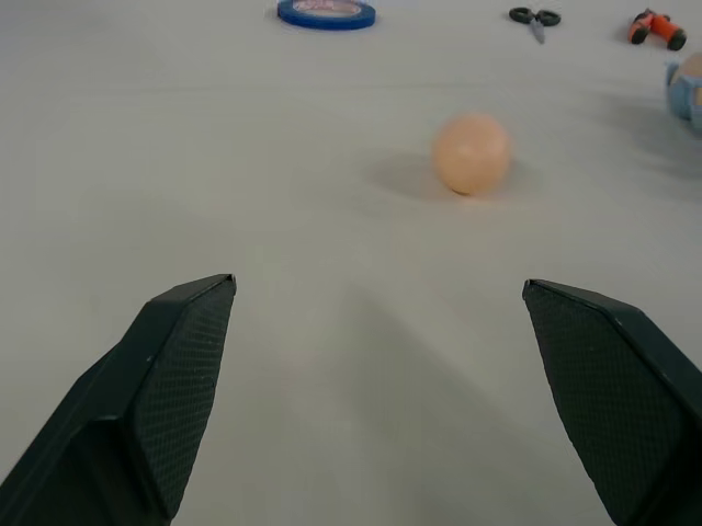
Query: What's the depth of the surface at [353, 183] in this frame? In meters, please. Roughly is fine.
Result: 0.23 meters
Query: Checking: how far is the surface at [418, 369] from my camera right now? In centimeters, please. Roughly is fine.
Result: 14 centimeters
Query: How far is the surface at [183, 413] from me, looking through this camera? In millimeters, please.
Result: 72 millimeters
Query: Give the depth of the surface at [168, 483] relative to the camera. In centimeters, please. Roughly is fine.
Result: 7 centimeters
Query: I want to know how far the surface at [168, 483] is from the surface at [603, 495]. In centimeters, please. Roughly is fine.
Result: 7 centimeters
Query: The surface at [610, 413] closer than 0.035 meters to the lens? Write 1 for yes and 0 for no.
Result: 0
